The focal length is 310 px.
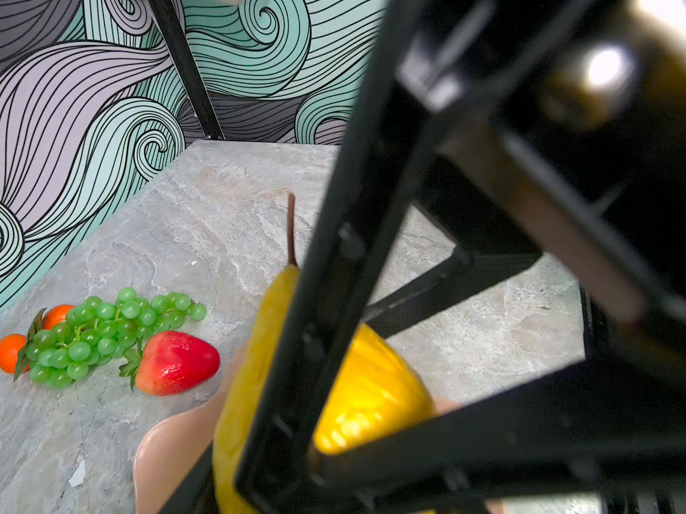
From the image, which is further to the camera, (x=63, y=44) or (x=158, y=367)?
(x=63, y=44)

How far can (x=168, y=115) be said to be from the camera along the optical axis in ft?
2.174

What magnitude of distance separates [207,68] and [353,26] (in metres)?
0.338

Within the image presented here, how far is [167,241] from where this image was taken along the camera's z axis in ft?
1.556

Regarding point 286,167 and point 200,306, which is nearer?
point 200,306

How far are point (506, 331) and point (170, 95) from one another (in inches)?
29.34

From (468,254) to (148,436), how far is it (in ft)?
0.809

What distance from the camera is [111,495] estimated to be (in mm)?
253

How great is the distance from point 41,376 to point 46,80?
1.427ft

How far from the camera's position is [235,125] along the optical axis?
74.0 cm

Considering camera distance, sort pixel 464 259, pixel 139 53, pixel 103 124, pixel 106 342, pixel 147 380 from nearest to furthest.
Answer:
pixel 464 259
pixel 147 380
pixel 106 342
pixel 103 124
pixel 139 53

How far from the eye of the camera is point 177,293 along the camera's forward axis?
369 mm

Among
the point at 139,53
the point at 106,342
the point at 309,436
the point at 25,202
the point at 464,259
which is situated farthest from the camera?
the point at 139,53

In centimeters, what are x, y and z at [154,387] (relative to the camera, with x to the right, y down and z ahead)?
(-17.6, 11.4, 27.9)

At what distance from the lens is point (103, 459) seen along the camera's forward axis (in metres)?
0.273

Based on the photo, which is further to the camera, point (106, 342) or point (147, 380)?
point (106, 342)

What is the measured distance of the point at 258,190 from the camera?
53.1 centimetres

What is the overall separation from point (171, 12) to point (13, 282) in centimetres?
53.8

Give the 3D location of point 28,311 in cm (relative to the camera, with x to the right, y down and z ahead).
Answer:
(-45.1, 7.2, 41.3)

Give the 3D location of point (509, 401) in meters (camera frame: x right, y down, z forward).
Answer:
(0.024, 0.019, 0.047)

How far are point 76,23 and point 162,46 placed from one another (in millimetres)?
161

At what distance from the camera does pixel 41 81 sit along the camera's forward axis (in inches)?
17.90

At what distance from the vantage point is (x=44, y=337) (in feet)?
0.982
